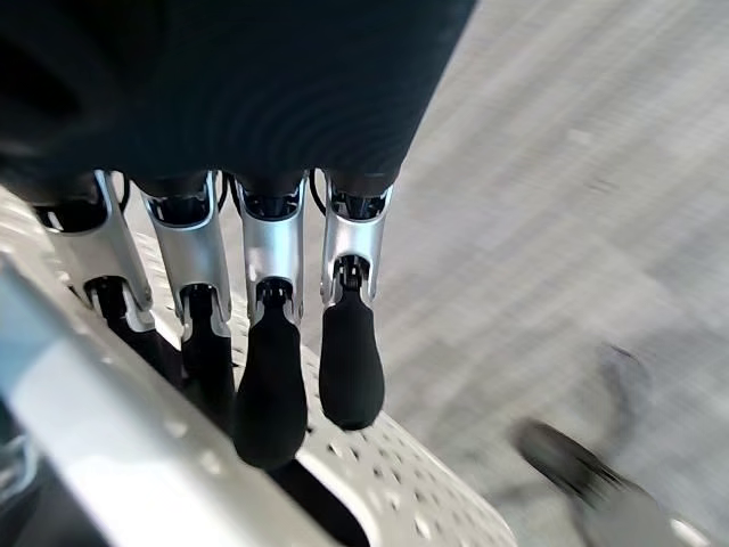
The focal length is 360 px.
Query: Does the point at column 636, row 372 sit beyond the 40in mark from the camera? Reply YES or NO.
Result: NO.
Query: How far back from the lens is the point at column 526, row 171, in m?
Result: Roughly 0.638m.
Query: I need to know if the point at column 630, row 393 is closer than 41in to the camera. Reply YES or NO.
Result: YES.
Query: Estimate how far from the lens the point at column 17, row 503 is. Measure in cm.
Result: Roughly 8.6cm.
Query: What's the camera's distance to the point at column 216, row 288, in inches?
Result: Roughly 4.9in.
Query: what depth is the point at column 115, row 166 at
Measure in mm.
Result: Roughly 66mm.
